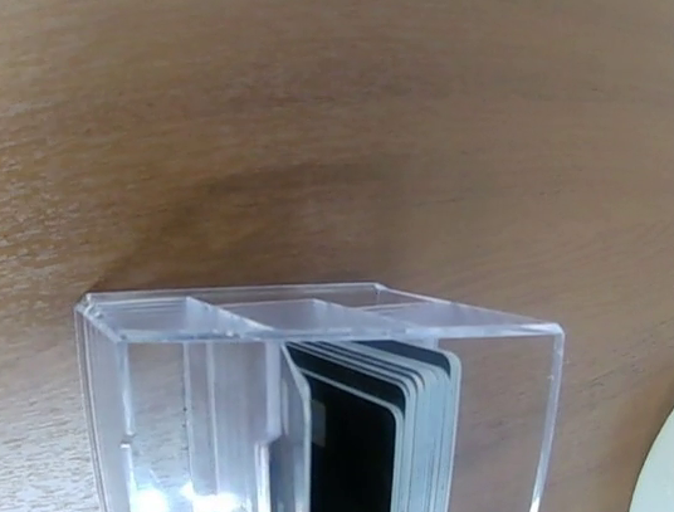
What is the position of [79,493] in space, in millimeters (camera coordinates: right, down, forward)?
(-83, 75, 143)

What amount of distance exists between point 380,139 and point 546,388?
0.115 m

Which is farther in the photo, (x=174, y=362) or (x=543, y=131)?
(x=543, y=131)

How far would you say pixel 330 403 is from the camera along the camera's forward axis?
0.346 ft

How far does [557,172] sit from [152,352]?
0.509ft

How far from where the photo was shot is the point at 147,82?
0.143 m

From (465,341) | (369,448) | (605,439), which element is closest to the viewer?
(369,448)

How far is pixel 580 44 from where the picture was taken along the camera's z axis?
188 mm

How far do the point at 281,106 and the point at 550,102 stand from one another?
4.07 inches

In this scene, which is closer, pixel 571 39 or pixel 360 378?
pixel 360 378

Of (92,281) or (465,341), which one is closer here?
(92,281)

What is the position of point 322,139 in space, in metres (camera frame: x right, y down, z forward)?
(-0.004, -0.036, 0.159)

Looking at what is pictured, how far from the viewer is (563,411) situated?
196mm

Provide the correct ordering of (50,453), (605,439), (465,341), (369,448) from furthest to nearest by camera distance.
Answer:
1. (605,439)
2. (465,341)
3. (50,453)
4. (369,448)

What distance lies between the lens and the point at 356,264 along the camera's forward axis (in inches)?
6.50

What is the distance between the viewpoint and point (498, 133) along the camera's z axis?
178mm

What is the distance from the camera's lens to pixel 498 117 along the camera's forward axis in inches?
6.98

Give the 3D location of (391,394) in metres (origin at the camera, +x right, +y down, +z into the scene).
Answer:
(0.010, 0.026, 0.099)

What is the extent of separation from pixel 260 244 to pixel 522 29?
12.8 centimetres

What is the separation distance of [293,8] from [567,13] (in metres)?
0.116

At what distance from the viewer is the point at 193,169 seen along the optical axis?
14.9 centimetres

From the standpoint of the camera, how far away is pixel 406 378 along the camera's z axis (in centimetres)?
9.8
